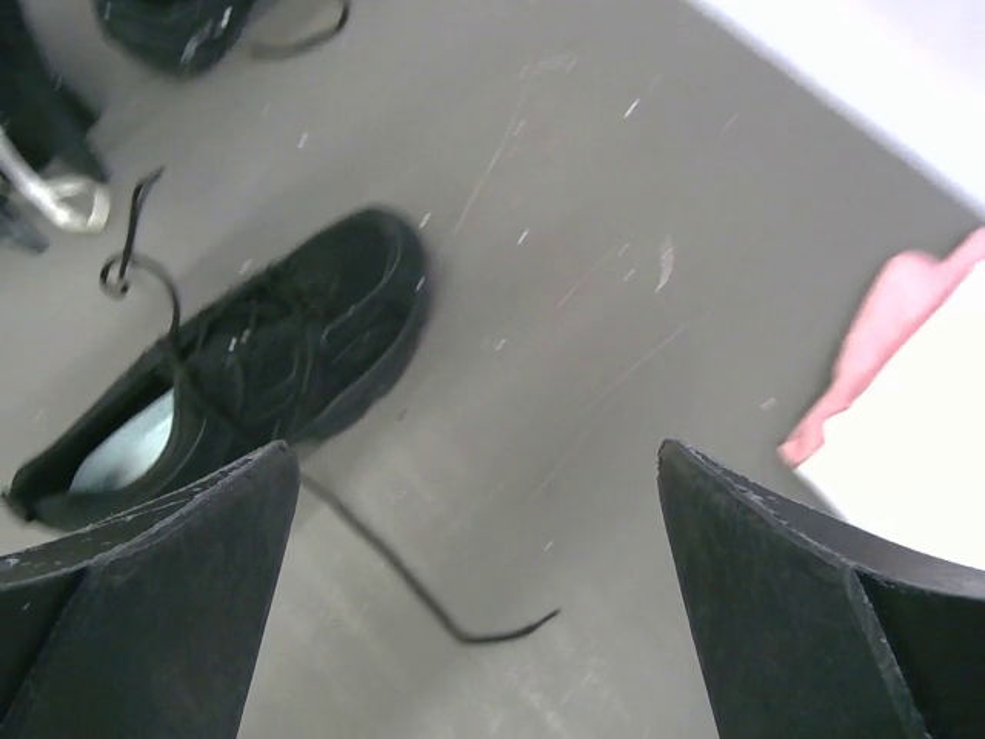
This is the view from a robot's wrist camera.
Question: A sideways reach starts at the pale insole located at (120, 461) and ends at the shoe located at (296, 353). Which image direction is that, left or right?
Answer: right

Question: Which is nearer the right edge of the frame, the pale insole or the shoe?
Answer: the shoe

